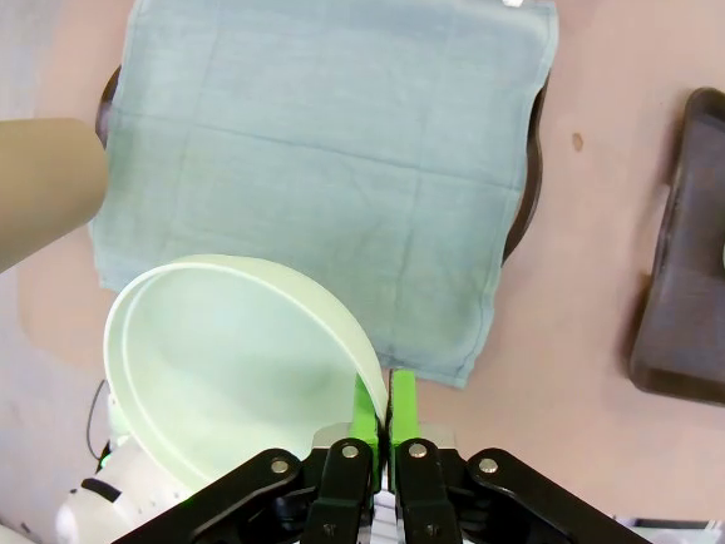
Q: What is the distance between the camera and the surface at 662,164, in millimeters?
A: I'd say 342 mm.
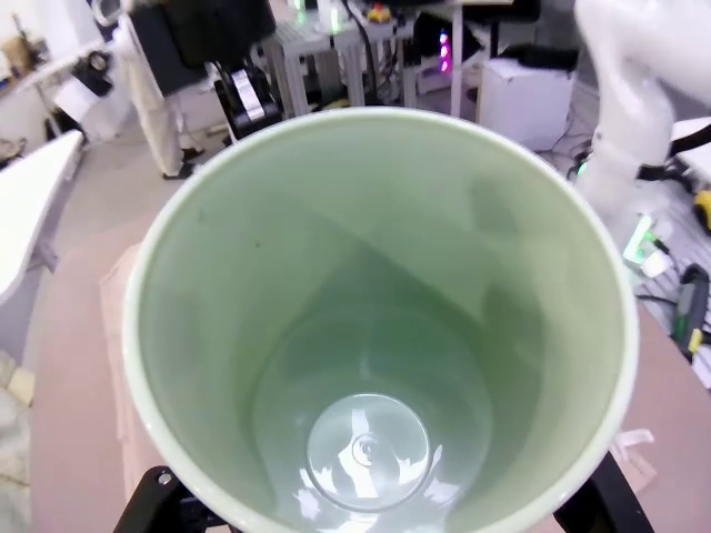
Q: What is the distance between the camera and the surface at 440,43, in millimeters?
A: I'd say 2353 mm.
